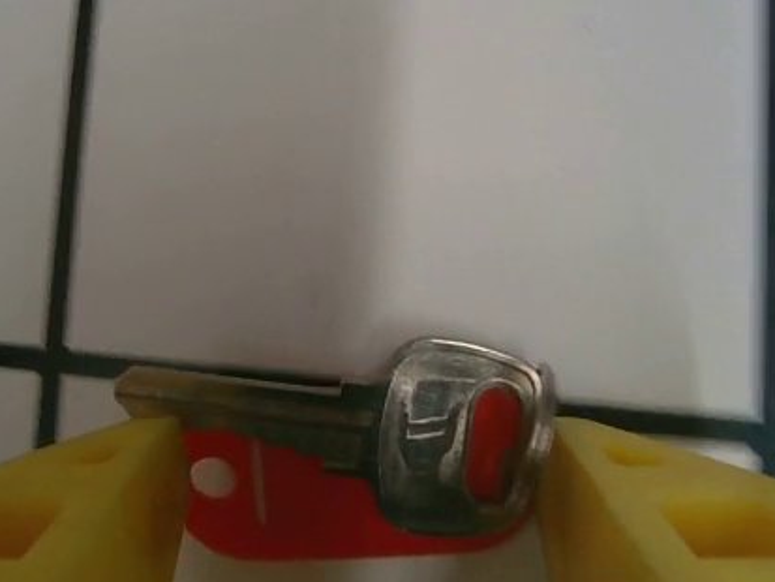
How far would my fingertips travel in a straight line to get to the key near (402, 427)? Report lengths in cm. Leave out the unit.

0.6

